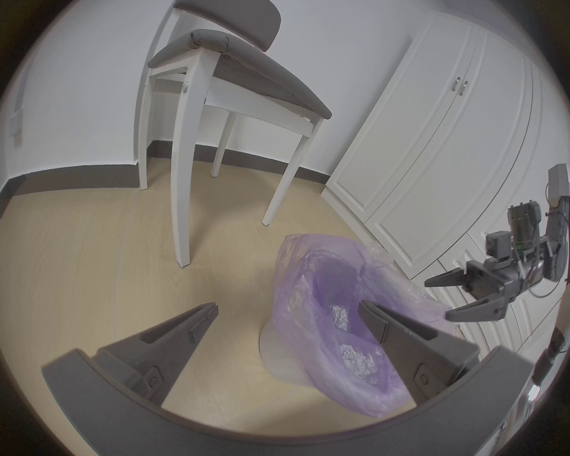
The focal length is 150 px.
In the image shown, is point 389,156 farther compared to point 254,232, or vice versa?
point 389,156

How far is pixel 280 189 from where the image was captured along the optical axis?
0.511m

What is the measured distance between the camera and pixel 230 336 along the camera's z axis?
0.919 ft

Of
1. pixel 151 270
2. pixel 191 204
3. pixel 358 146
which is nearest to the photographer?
pixel 151 270

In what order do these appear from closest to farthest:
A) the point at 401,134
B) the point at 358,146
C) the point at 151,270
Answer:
the point at 151,270 → the point at 401,134 → the point at 358,146

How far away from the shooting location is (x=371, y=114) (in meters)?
0.722

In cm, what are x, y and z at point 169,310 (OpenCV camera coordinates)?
(-24.5, 17.4, 25.7)

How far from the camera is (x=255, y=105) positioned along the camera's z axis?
7.84 inches

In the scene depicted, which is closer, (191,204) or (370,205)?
(191,204)

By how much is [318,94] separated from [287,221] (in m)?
0.799

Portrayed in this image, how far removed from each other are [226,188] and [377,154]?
833 millimetres

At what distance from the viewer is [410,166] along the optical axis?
1.972 feet

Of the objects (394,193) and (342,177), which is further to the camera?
(342,177)

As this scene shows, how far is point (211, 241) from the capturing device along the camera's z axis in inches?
17.16

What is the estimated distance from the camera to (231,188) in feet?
2.239

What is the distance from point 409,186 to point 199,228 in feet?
3.060

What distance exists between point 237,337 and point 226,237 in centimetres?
29.7

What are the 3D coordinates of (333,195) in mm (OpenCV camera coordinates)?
(339, -231, 1022)

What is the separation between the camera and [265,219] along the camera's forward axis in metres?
0.585

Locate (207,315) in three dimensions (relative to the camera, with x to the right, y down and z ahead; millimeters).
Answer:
(-43, 49, 74)

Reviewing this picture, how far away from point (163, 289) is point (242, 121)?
823 millimetres

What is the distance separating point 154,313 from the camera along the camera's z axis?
235 mm

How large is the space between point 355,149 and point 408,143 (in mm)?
323
